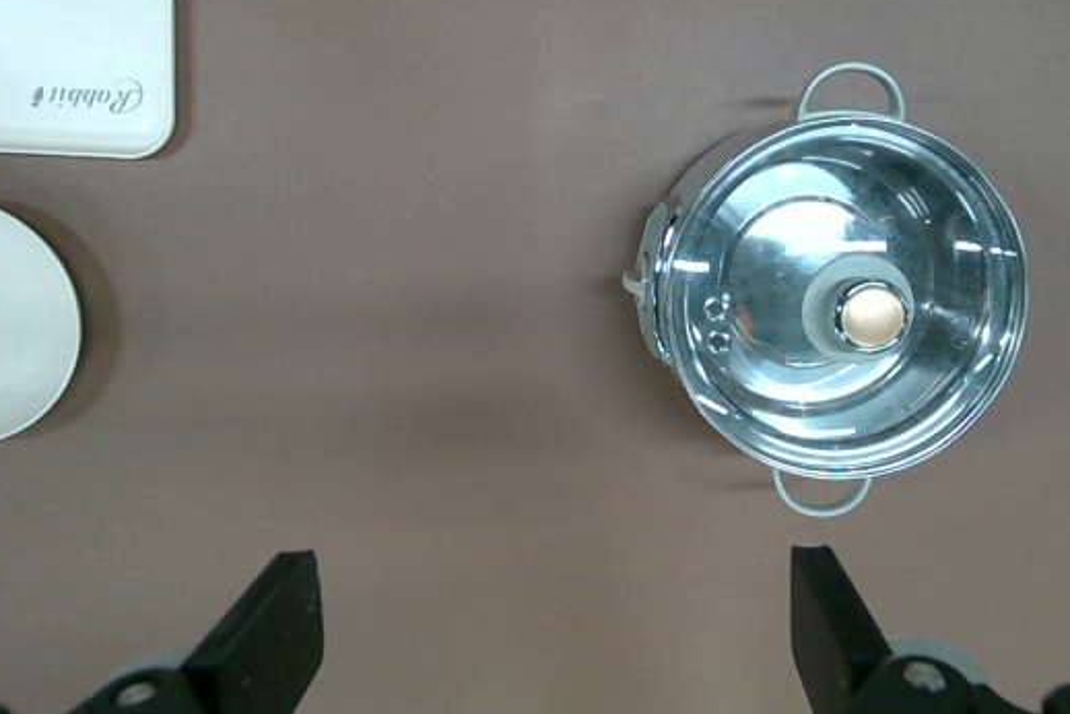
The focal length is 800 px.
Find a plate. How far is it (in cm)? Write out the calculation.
Location: (11, 298)
Edges: (12, 217), (12, 434)
Apparent span = 434 - 217 = 217 px
Actual span ≈ 17.5 cm
Depth = focal length · actual span / apparent span = 800 · 17.5 / 217 = 64.5 cm
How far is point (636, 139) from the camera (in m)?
0.638
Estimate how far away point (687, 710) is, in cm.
69.3
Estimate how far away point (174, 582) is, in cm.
67.5
